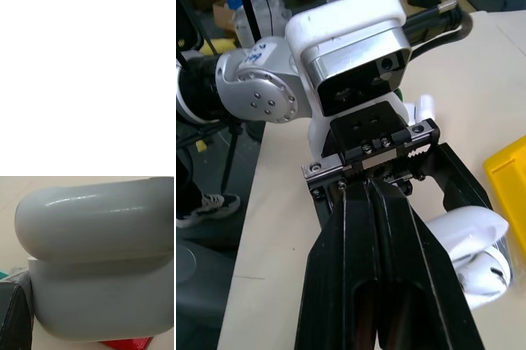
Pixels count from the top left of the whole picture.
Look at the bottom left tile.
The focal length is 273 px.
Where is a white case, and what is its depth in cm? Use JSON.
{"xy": [108, 257], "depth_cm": 7.7}
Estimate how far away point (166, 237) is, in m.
0.07
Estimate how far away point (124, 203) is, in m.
0.07
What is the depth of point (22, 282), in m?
0.09
